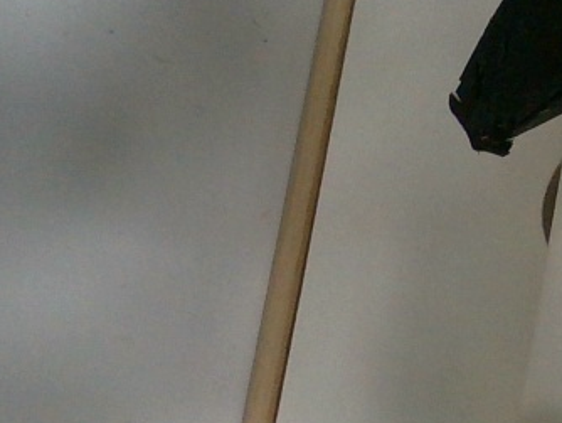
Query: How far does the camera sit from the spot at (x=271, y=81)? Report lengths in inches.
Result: The spot at (x=271, y=81) sits about 9.8 in away.
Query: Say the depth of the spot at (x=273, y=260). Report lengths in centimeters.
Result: Around 24.9 cm.
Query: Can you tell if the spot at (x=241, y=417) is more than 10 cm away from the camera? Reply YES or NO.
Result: YES
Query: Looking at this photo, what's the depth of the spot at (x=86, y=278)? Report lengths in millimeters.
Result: 200 mm or so.
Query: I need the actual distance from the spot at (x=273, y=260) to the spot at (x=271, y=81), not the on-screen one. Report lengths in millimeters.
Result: That's roughly 65 mm.
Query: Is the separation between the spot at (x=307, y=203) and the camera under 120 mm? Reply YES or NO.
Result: NO
